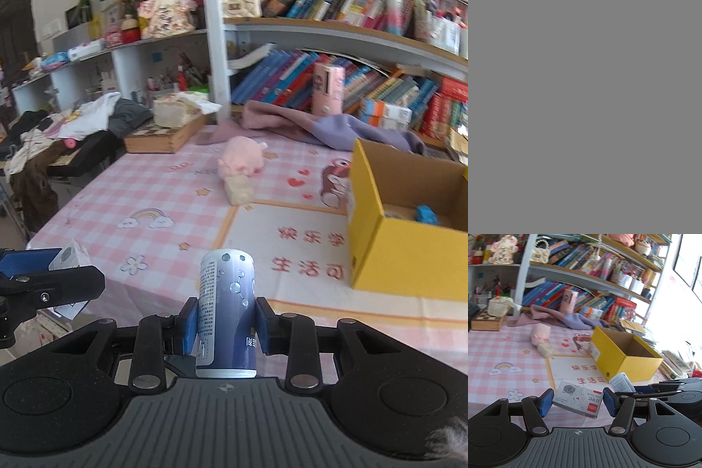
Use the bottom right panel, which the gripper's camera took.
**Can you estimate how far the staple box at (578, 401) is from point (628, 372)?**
~13.5 in

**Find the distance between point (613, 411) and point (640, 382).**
~18.4 in

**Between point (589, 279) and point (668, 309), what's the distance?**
~48.1 in

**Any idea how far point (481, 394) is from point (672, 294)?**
~76.3 in

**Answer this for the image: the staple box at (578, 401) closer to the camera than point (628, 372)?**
yes

